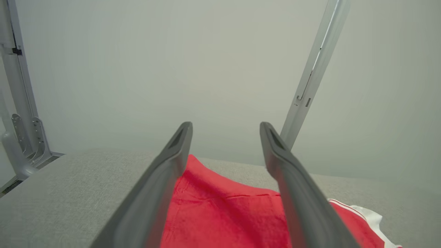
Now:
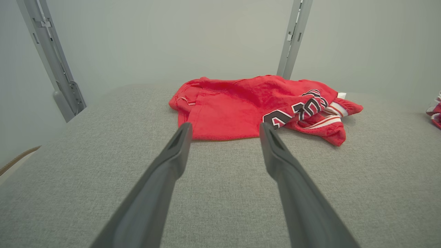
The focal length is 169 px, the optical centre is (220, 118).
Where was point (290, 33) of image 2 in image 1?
[298, 97]
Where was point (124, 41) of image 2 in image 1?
[104, 83]
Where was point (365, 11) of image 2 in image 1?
[382, 83]
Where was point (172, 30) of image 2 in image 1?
[162, 78]
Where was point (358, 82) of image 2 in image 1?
[369, 154]
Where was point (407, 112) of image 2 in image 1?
out of view
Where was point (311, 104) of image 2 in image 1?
out of view
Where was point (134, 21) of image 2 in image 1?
[119, 63]
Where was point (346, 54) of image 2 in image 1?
[358, 125]
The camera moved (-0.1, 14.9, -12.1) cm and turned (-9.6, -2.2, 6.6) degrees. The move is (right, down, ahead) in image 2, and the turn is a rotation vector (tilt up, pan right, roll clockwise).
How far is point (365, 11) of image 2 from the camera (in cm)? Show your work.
In image 1: (382, 83)
Lens distortion: too large to triangulate
Depth ≈ 66.6 cm
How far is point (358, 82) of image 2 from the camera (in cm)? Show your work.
In image 1: (369, 154)
Lens distortion: too large to triangulate
Depth ≈ 83.8 cm
